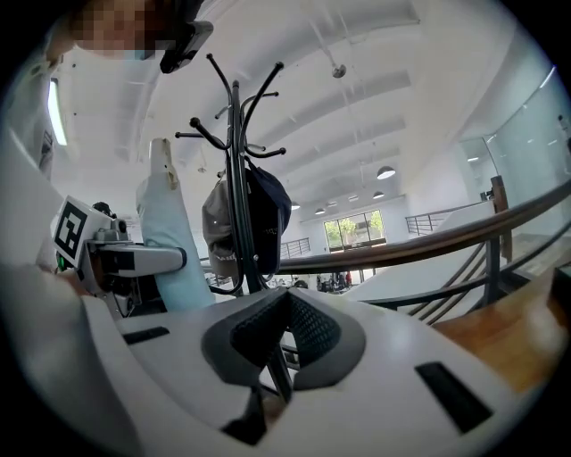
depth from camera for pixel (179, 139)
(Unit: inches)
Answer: Maybe 90.3in.
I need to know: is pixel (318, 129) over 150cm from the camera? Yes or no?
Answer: yes
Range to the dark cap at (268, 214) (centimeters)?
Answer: 29.2cm.
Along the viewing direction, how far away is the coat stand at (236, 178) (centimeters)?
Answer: 28.6cm, roughly.
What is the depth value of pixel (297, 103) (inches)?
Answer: I'd say 90.5in.
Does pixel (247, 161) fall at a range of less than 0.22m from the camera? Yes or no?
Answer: no
